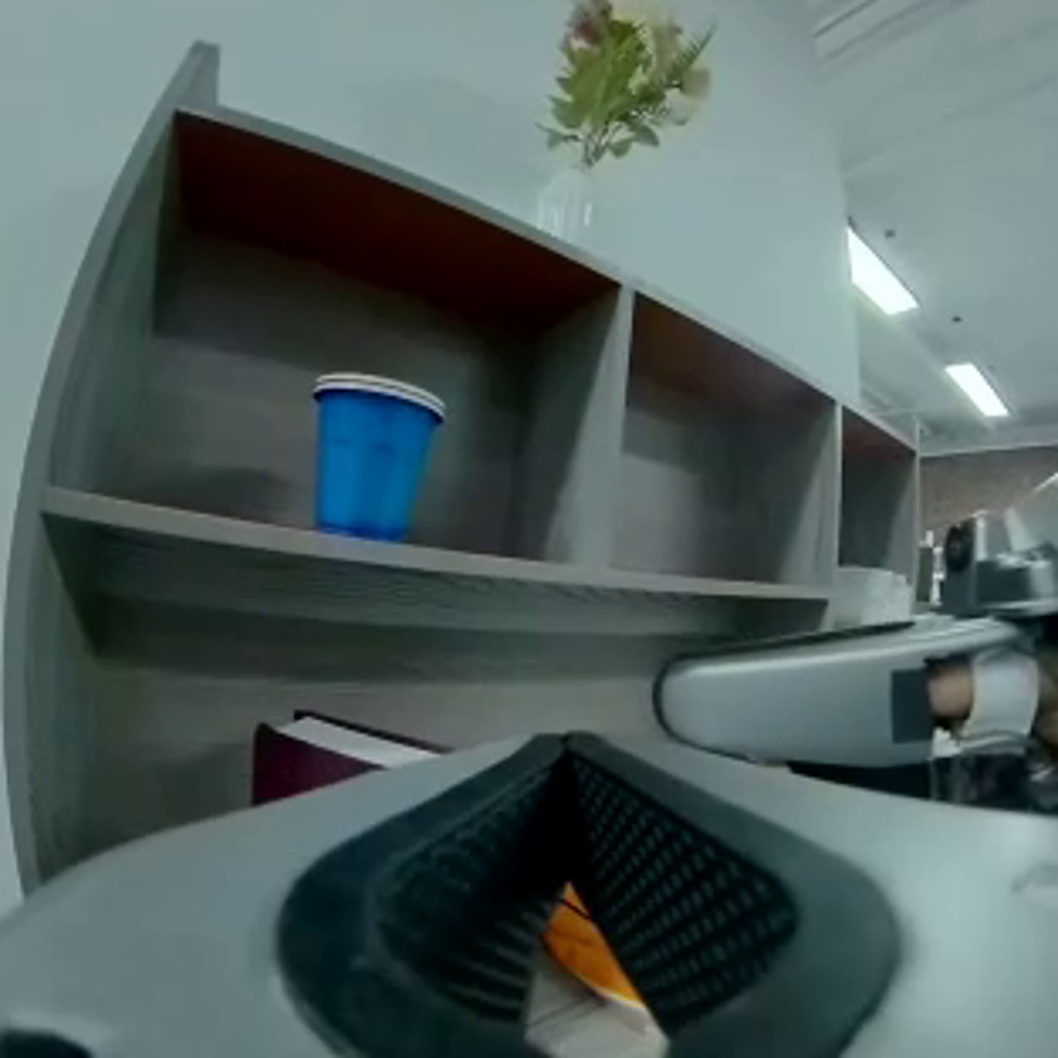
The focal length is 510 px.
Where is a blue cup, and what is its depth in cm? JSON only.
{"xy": [376, 424], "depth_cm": 25.6}
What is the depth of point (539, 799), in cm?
9.5
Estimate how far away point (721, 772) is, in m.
0.088
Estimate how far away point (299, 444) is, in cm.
34.7
